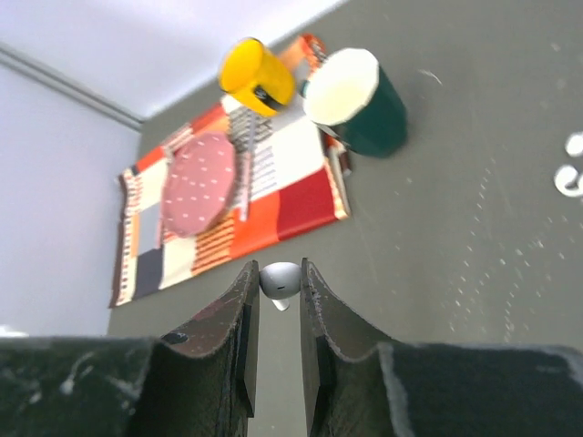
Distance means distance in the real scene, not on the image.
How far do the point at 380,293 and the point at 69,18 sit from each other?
2.317 feet

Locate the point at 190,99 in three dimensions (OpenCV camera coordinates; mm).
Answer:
(-216, -262, 765)

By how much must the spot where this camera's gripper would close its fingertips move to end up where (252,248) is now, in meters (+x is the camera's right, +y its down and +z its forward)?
(-0.051, 0.018, 0.359)

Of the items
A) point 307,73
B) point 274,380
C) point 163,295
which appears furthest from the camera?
point 163,295

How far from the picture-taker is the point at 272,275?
5.76 inches

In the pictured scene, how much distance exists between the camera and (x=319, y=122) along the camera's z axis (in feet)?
1.173

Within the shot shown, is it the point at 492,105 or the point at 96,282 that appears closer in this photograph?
the point at 492,105

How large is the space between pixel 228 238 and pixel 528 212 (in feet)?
1.279

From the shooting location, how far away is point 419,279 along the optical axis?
0.366m

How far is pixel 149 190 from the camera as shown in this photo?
0.752 m

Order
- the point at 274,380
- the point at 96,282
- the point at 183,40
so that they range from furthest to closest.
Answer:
the point at 96,282, the point at 183,40, the point at 274,380

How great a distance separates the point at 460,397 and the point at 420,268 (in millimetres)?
359

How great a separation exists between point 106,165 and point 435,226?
75.6 centimetres

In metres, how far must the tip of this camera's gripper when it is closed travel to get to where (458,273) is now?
0.258

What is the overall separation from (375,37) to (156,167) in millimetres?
504

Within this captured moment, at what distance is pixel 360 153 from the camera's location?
420 millimetres

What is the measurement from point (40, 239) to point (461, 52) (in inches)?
30.83

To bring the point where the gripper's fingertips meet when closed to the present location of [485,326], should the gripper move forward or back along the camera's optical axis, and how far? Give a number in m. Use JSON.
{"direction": "forward", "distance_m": 0.170}

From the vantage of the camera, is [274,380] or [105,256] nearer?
[274,380]

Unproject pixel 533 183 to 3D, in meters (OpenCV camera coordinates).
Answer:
(0.223, -0.035, 0.326)

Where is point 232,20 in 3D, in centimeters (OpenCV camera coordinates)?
(-10.4, -35.7, 62.9)

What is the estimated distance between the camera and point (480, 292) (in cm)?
32.8

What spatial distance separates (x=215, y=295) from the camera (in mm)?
545

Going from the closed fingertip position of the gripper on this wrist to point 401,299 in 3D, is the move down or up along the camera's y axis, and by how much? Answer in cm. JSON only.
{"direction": "down", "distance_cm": 6.2}

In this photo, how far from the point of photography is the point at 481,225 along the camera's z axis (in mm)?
344

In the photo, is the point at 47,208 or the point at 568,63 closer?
the point at 568,63

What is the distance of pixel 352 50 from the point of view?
35.6 cm
